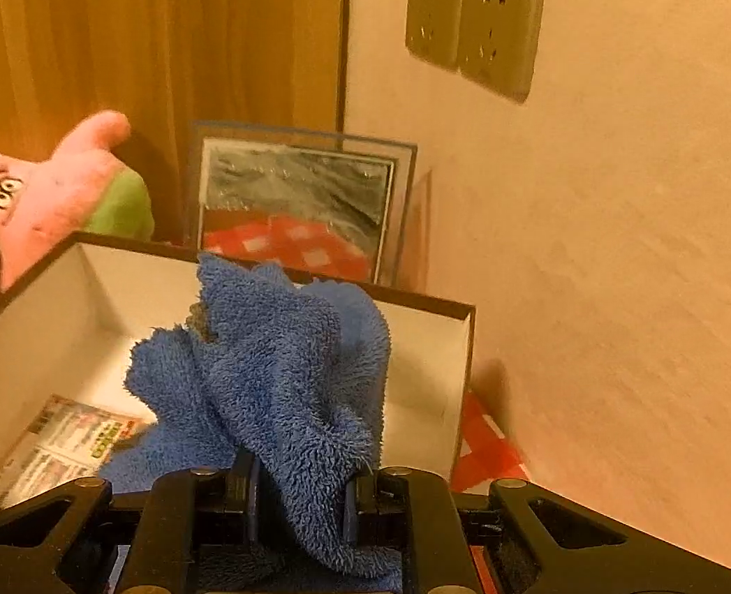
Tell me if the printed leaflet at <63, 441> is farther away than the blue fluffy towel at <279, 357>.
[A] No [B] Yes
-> [B] Yes
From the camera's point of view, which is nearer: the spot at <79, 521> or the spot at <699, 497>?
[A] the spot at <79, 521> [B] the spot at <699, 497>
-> [A] the spot at <79, 521>
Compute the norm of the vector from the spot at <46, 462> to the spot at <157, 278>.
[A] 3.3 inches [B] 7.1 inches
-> [B] 7.1 inches
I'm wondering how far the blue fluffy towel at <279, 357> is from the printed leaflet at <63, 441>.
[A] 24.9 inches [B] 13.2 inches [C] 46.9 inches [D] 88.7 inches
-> [B] 13.2 inches
